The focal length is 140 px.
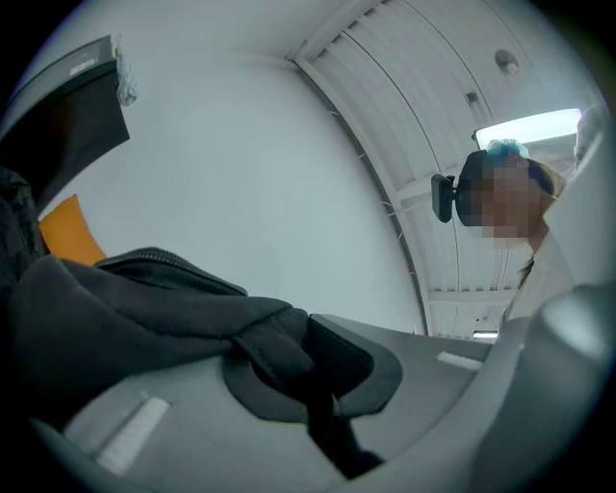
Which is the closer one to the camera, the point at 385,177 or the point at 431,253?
the point at 385,177

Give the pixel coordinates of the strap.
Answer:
[289, 347]

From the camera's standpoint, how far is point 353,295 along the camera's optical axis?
112.1cm

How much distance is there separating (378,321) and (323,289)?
0.912m

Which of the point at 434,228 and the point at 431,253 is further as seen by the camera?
the point at 431,253

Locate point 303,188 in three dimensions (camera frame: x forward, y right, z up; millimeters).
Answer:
(953, -24, 384)

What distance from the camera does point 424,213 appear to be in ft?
5.013

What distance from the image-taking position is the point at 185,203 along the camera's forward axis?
518 mm

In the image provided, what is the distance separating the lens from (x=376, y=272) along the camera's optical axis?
1.391 m

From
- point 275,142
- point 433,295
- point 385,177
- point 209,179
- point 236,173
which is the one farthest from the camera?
point 433,295

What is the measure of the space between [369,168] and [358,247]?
1.071m

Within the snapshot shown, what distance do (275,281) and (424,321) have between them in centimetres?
352.4

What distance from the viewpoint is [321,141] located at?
115.8 centimetres

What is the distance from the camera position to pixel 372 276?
4.335 feet

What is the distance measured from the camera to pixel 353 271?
45.45 inches

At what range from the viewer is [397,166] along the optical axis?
55.56 inches

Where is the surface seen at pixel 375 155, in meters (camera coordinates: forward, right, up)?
(1.328, 0.734, 0.952)

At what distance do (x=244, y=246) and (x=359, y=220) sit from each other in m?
1.038
